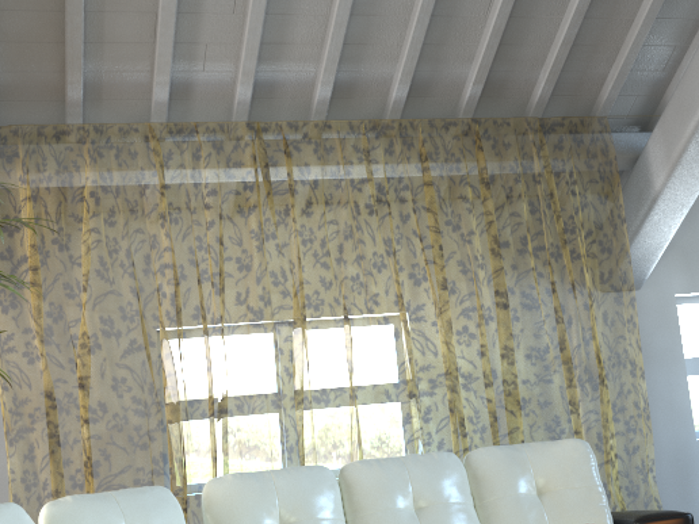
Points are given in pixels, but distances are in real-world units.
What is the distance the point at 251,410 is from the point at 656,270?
5145 millimetres

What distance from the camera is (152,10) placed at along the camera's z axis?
5771 millimetres

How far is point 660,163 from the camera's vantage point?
22.1 ft

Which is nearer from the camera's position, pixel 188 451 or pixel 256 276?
pixel 188 451

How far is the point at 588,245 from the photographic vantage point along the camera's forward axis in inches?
465

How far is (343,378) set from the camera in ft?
39.1

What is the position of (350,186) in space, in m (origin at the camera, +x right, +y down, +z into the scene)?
(0.01, -0.71, 11.24)

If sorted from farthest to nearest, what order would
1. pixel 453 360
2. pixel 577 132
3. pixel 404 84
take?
pixel 453 360 → pixel 577 132 → pixel 404 84

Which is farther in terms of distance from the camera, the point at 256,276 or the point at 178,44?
the point at 256,276

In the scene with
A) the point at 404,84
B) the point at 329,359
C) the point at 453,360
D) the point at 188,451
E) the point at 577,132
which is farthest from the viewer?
the point at 453,360

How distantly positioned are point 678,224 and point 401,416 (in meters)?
4.70

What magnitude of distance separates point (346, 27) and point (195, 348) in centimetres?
657

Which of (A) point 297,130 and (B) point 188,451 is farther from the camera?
(A) point 297,130

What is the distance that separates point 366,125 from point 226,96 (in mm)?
6017

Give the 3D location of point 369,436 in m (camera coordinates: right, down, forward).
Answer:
(0.20, 1.67, 11.72)

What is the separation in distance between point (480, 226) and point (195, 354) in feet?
10.3

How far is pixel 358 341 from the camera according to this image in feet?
39.2

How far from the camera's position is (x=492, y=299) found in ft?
39.5

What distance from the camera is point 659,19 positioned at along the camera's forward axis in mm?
6452

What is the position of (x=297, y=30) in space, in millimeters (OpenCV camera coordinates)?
(-265, -1174, 6045)

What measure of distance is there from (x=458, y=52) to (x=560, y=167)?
6066 millimetres

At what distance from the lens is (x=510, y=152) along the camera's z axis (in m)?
12.2

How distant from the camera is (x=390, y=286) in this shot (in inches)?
476
